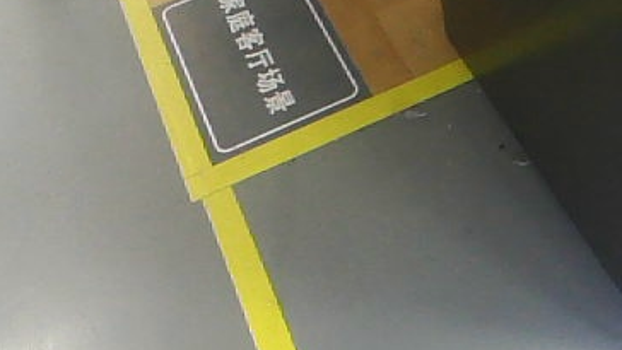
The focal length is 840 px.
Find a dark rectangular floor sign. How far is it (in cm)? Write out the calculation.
Location: (265, 67)
Opposite edges: (185, 85), (329, 24)
Size in the image = √((329 - 185)² + (85 - 24)²) = 156 px
Physical size ≈ 28.7 cm
Depth = focal length × physical size / size in the image = 840 × 28.7 / 156 = 154.5 cm
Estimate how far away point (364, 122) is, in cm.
141.9
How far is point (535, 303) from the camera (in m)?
1.203
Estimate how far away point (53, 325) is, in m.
1.329
